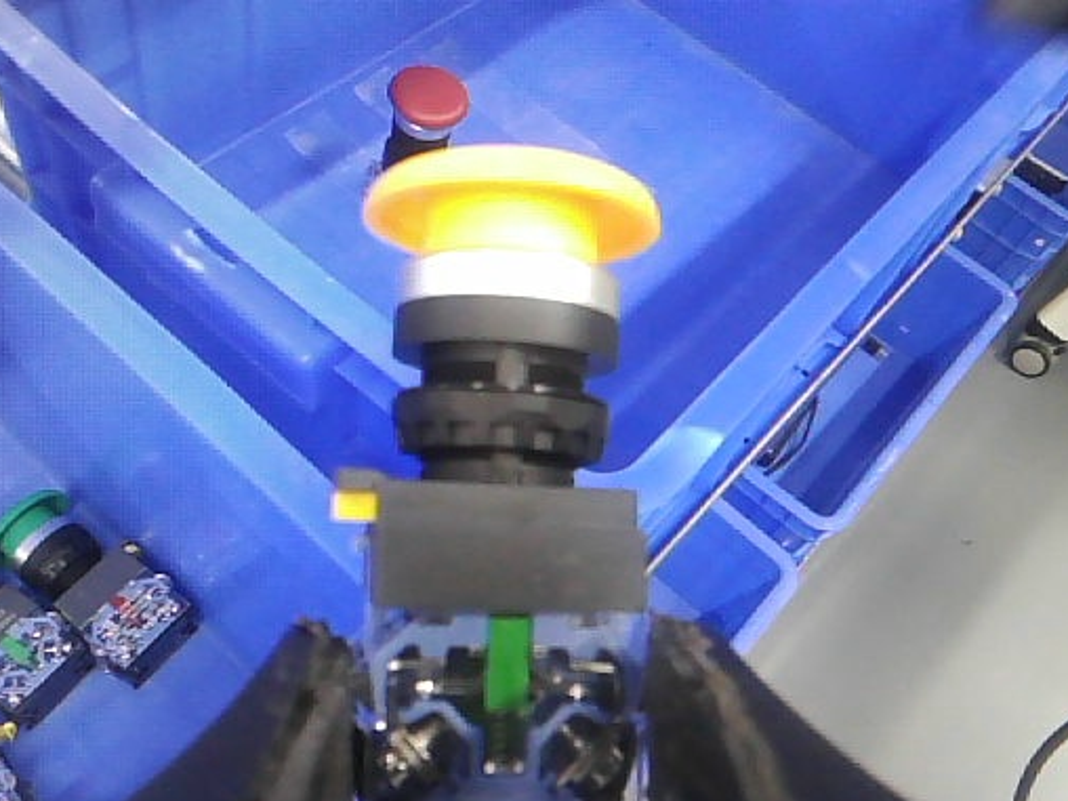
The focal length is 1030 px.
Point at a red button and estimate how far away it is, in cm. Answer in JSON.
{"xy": [432, 99], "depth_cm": 49.7}
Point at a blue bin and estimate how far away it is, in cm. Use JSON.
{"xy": [202, 141], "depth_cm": 49.7}
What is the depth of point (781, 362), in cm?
31.6
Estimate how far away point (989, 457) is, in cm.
168.0
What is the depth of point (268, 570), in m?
0.32
